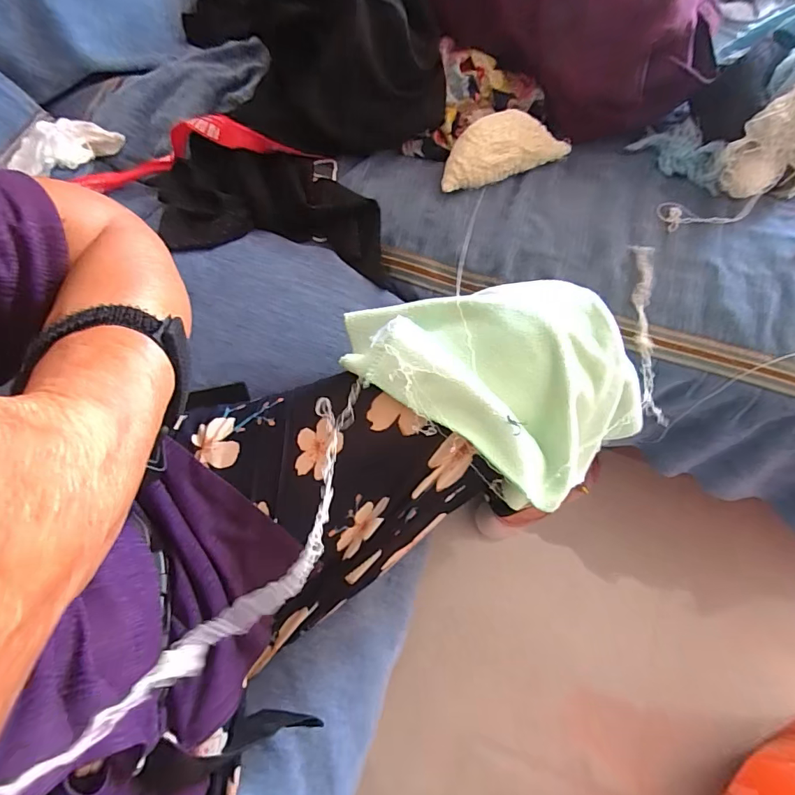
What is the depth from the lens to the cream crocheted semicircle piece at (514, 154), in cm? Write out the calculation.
Edges: (441, 190), (570, 144)
True span across the line of sight ≈ 14.3 cm
Apparent span = √((570 - 441)² + (190 - 144)²) = 137 px
Focal length ≈ 450 px
Distance = focal length × true span / apparent span = 450 × 14.3 / 137 = 47.0 cm
